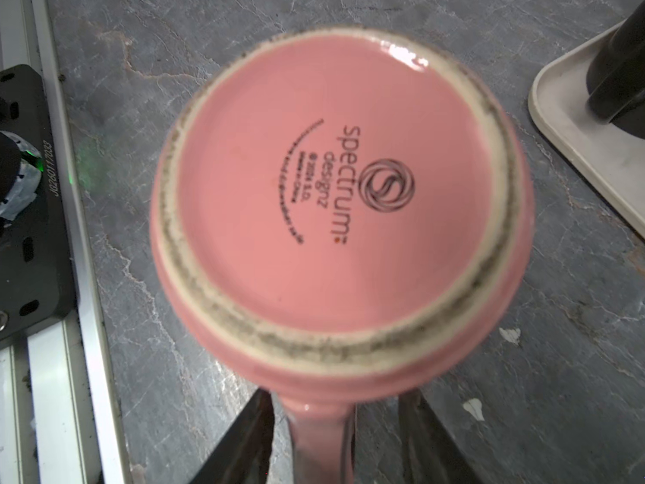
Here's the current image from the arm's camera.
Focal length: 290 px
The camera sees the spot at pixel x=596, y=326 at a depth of 152 mm.
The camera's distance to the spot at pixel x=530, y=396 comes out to 145 mm.
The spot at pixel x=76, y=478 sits 150 mm from the camera.
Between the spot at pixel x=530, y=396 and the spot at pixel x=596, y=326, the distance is 52 mm.
